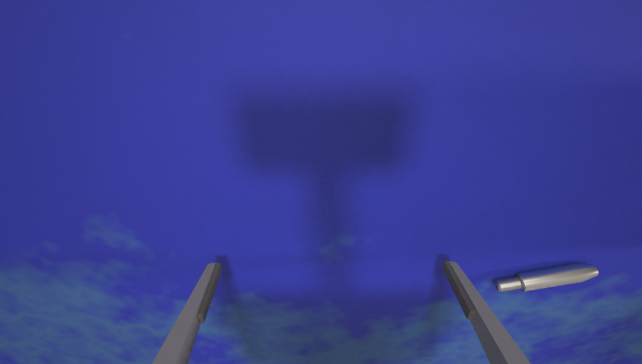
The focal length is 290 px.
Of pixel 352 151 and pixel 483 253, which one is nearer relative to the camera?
pixel 352 151

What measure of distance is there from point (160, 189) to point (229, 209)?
0.088 ft

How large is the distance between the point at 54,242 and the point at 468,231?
7.19 inches

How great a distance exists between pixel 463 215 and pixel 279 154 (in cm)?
8.2

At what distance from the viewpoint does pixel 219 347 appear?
17.8 cm

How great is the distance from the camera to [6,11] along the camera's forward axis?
80 mm

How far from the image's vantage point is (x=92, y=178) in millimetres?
110

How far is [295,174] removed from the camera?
11.1 cm

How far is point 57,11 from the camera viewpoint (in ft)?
0.263

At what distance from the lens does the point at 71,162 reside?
0.106 meters

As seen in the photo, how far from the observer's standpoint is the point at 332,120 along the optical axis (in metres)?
0.099

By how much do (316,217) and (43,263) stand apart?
0.129m

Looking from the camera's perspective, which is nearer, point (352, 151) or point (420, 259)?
point (352, 151)

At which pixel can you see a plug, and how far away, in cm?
[548, 277], 13.7 cm

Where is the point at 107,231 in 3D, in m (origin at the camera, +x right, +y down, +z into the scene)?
(-0.092, 0.022, 0.125)

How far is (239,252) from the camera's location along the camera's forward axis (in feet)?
0.437

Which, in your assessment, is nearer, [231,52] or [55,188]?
[231,52]

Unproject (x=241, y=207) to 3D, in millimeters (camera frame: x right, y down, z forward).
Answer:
(-33, 11, 119)
